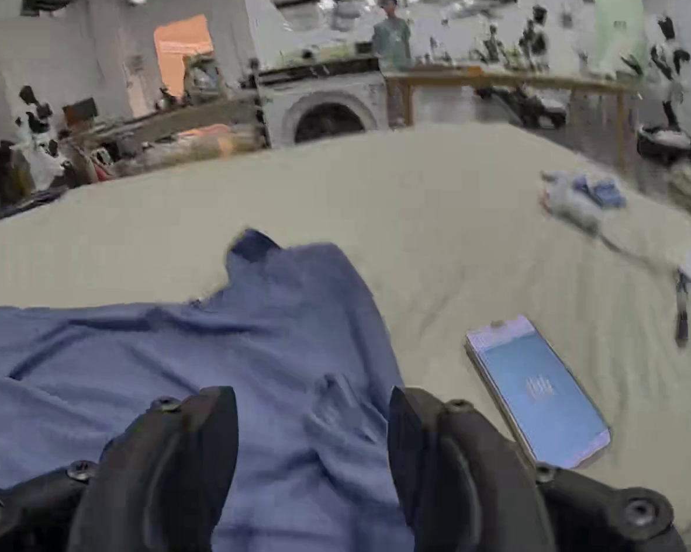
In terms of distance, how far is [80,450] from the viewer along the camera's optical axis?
213 mm

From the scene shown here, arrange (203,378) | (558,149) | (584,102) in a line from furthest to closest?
(584,102) → (558,149) → (203,378)

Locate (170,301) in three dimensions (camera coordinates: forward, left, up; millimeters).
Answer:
(401, 230, -38)

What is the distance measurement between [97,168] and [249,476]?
4958mm

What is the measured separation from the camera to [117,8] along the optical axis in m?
3.71

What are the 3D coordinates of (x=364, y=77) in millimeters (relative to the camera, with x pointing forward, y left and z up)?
(1354, -106, 909)

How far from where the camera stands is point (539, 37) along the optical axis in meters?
2.90

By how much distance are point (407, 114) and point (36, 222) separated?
1674 mm

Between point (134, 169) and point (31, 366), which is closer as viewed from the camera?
point (31, 366)

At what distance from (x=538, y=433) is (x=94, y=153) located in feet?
16.90

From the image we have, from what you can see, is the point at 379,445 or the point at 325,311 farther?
the point at 325,311

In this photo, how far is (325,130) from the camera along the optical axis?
1528mm

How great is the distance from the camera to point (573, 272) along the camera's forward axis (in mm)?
358

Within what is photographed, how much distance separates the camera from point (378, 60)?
133.1 centimetres

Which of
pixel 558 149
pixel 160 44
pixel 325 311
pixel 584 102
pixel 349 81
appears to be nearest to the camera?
pixel 325 311

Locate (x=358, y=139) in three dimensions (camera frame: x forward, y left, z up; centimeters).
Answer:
(101.1, -4.8, 43.8)

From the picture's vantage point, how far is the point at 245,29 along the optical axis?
4.81m

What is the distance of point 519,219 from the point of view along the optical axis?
1.571 ft

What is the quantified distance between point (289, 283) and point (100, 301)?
11.87 inches

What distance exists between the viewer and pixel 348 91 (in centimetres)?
138.8

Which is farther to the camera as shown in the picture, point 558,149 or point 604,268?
point 558,149

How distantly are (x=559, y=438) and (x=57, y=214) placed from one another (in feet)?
4.11

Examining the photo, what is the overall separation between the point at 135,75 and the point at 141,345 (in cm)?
691.6
